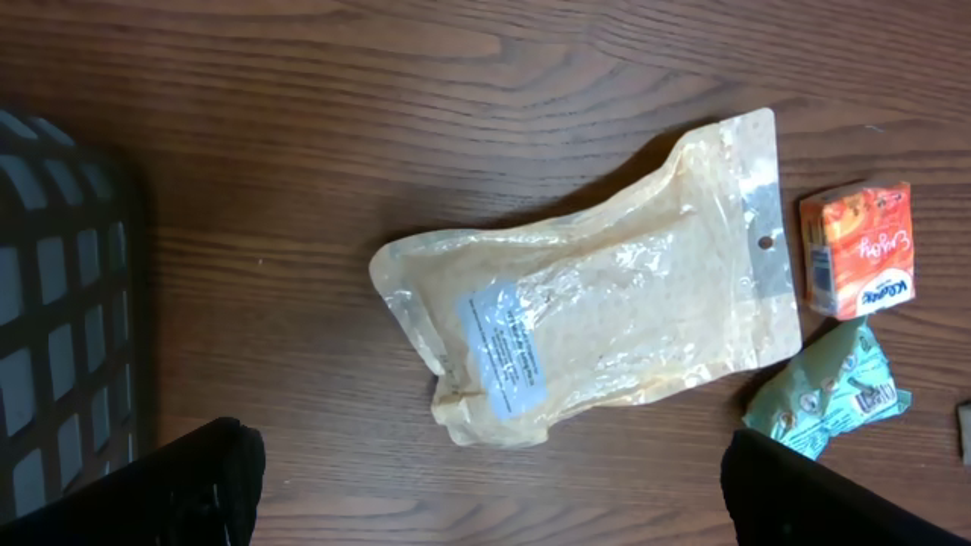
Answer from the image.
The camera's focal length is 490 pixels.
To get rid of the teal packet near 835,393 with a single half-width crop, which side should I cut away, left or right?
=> Right
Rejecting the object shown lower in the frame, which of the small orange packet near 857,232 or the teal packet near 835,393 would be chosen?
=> The small orange packet
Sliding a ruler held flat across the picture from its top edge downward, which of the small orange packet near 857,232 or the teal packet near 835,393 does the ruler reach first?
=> The small orange packet
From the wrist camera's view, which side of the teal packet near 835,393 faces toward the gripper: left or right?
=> Left
